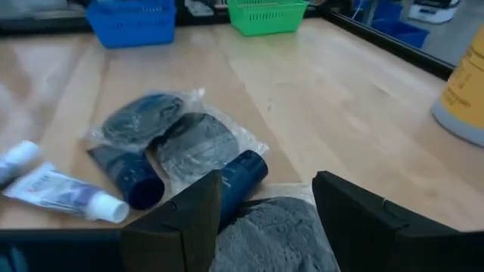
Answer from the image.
<question>How far are the tips of the gripper jaws from the white tube at (48, 189)?</question>
<answer>0.170 metres</answer>
<question>The dark blue squeeze tube at (125, 166) on the left side of the tool? Answer yes or no.</question>
<answer>yes</answer>
<question>Distance the end effector must still advance to draw even with the dark blue squeeze tube at (125, 166)?</question>
<answer>0.076 metres</answer>
